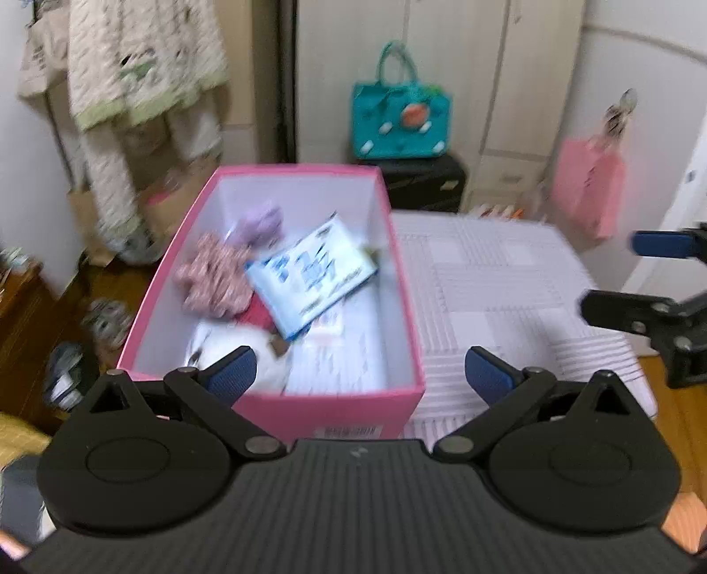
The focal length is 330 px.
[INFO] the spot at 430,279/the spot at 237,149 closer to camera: the spot at 430,279
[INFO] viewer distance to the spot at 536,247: 0.473 metres
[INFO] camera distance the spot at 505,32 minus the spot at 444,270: 0.382 metres
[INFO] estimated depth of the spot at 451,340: 0.336 metres
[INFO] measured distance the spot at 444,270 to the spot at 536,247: 0.188 metres
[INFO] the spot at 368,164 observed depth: 0.933 metres
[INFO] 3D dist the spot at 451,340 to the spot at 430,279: 0.093 metres
